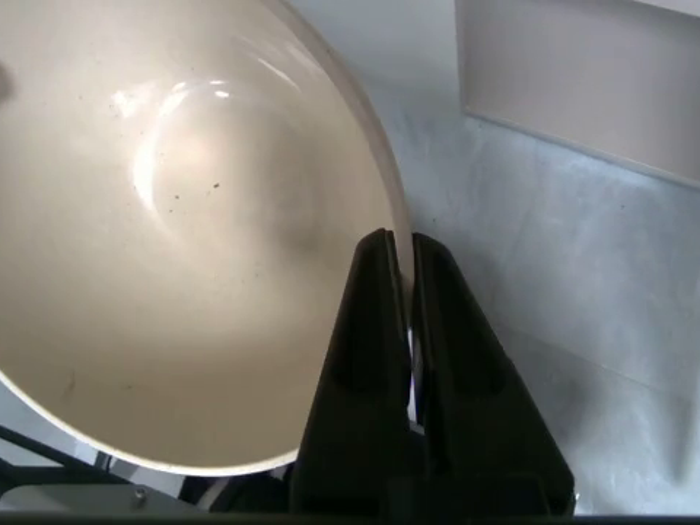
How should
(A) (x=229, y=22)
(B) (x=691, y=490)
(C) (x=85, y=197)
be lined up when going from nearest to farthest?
(A) (x=229, y=22) → (C) (x=85, y=197) → (B) (x=691, y=490)

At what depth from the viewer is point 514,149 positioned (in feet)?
2.244

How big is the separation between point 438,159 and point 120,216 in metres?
0.592

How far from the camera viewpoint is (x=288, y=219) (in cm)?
17.0

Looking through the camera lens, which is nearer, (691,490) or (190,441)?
(190,441)

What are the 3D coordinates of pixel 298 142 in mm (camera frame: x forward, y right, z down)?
(156, -17, -39)

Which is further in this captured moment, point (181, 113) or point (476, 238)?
point (476, 238)

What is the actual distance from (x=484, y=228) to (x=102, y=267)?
1.943 ft

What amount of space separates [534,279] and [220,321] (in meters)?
0.581

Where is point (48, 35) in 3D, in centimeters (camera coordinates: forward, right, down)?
(14.6, -9.1, -6.9)

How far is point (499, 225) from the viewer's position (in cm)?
68.6

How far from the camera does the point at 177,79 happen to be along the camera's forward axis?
16.0 cm

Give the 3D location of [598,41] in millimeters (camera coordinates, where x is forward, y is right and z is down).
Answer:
(530, 285, -254)

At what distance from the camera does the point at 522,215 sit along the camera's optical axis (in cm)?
67.8

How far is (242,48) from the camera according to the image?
0.142m

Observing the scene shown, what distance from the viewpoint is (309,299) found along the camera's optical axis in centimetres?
16.8

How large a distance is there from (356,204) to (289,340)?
56 mm

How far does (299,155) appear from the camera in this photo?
0.157 metres

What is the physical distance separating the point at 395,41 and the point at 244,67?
1.055ft

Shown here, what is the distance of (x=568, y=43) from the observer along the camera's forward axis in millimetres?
539

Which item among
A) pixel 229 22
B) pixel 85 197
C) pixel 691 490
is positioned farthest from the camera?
pixel 691 490

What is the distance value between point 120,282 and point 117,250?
0.012 meters
